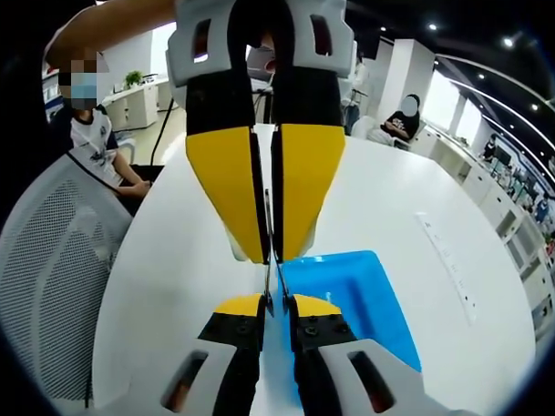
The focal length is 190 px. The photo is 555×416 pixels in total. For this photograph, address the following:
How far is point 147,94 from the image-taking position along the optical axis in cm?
213.8

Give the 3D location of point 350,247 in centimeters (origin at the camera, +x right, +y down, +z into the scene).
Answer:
(11.2, 6.0, 27.8)

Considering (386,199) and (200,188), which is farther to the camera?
(386,199)

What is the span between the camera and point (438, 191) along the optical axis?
0.496m

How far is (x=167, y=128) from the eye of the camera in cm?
239.5

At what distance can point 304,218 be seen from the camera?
0.204 feet

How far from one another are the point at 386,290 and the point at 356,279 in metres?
0.052

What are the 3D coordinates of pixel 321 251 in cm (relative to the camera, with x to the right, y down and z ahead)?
(6.2, 6.2, 26.6)

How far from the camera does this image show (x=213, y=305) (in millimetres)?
187

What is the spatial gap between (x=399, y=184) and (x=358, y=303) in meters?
0.402

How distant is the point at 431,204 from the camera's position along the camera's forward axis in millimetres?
420

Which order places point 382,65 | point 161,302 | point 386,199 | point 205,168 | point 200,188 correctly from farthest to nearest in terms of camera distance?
point 382,65
point 386,199
point 200,188
point 161,302
point 205,168

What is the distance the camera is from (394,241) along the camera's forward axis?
0.298 meters

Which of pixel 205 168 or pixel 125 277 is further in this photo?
pixel 125 277

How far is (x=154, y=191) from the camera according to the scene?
1.018 feet

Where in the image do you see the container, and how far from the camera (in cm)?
(369, 287), 20.6 cm

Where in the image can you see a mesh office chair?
(51, 259)

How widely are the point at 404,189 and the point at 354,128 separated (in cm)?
164.1
